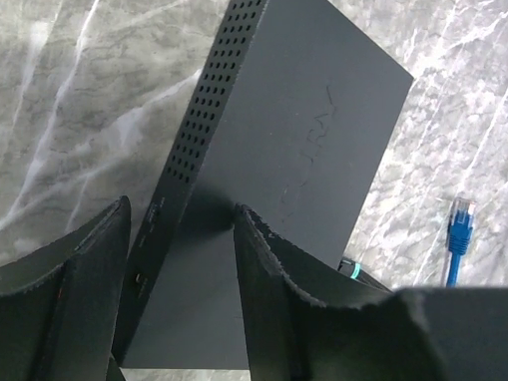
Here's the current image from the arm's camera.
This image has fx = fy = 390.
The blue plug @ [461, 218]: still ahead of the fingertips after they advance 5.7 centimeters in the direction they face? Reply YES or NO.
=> YES
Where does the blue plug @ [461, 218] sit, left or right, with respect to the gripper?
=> For the blue plug @ [461, 218], it's right.
